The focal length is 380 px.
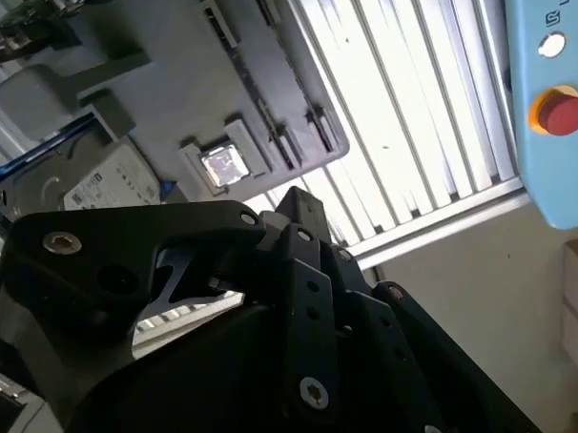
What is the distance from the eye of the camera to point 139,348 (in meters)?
0.47

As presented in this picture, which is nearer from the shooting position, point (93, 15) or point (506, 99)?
point (93, 15)

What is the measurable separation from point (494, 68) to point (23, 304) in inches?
13.82

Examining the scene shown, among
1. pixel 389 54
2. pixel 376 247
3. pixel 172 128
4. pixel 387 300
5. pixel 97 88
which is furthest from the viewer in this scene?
pixel 376 247

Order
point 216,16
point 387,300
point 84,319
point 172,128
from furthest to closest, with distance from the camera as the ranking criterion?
point 172,128 → point 216,16 → point 387,300 → point 84,319

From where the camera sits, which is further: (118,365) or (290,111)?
(290,111)

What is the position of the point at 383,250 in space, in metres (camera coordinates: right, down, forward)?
(0.101, 0.036, 0.400)

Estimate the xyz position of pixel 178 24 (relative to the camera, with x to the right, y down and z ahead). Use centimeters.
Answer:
(-8.4, -14.6, 28.6)

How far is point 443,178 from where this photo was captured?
0.36 meters

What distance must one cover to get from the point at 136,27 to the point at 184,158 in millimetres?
107

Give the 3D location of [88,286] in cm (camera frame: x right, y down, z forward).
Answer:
(-3.5, 1.2, 6.6)

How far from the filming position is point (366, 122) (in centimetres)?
33.2

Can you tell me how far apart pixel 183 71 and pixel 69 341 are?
0.28 m

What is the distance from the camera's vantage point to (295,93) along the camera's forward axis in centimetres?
31.1

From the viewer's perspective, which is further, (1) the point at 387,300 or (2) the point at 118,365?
(1) the point at 387,300

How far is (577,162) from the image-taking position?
31.3 centimetres

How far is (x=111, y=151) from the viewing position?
300 millimetres

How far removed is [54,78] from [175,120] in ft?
0.46

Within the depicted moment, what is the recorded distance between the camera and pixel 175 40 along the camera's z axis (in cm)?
29.2

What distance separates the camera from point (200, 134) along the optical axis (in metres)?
0.33

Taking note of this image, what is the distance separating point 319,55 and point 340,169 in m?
0.10

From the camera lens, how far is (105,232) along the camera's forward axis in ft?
0.26

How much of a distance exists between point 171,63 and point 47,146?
114 millimetres
